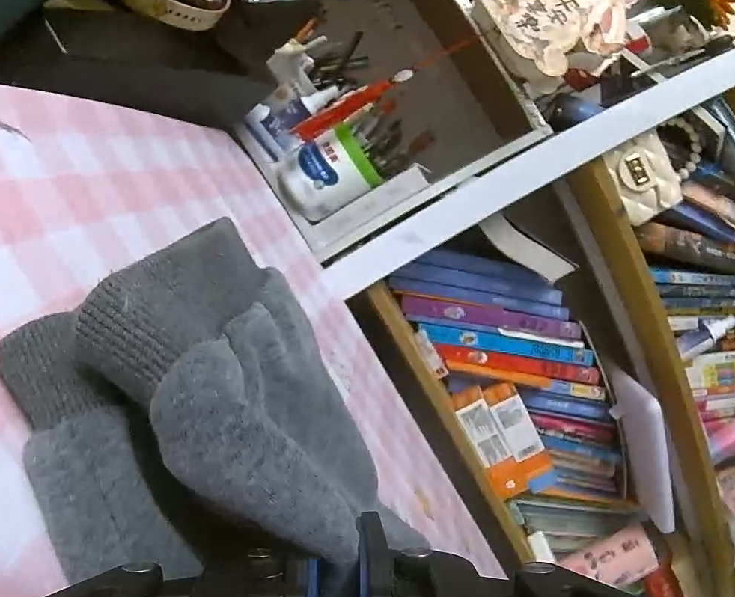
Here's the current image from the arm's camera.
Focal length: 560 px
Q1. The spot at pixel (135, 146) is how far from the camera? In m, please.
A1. 0.305 m

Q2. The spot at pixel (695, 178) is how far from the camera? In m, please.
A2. 0.601 m

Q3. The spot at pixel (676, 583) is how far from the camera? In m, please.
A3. 0.767 m

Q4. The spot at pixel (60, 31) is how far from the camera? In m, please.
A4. 0.267 m

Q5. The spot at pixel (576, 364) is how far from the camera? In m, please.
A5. 0.694 m

